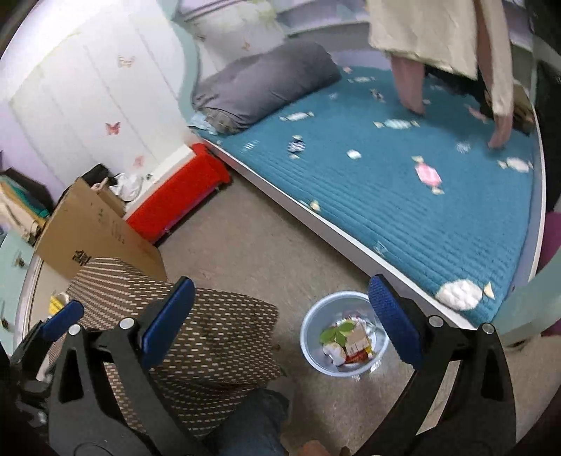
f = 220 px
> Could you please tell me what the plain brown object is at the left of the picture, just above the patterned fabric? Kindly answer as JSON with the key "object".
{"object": "cardboard box"}
> Farther one, the floor near <245, 253> or the spot at pixel <318, 363>?
the floor near <245, 253>
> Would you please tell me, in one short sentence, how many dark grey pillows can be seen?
There is one dark grey pillow.
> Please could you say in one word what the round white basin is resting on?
Floor
> Which lies at a shorter distance from the camera: the spot at pixel <132, 147> or the bed near <420, 218>?
the bed near <420, 218>
> Camera-to-point near <338, 335> range?
approximately 0.651 metres
